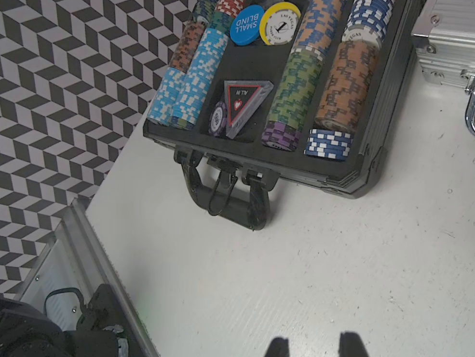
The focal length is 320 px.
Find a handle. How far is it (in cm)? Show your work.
Position in the image: (213, 198)
Endpoints: (212, 215), (228, 160)
Size in the image = sqrt((228 - 212)^2 + (215 - 160)^2) = 57 px
True size ≈ 5.7 cm
Depth = focal length * true size / size in the image = 320 * 5.7 / 57 = 32.0 cm
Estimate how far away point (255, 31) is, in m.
0.39
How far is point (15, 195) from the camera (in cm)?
50.3
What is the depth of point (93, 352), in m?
0.33
